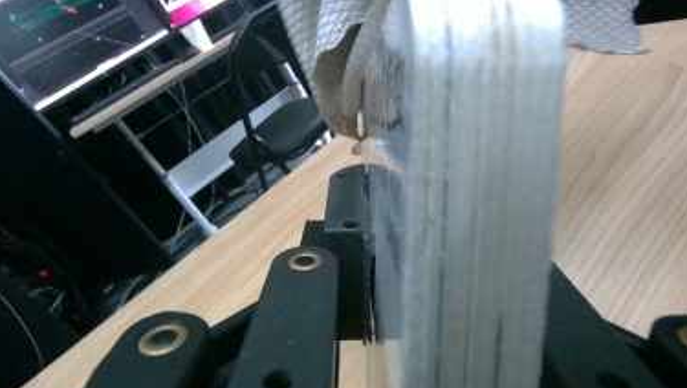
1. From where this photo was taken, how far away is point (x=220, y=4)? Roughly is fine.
183 centimeters
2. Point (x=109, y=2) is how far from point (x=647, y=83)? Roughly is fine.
188 centimeters
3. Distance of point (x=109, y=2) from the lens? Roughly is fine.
160 centimeters
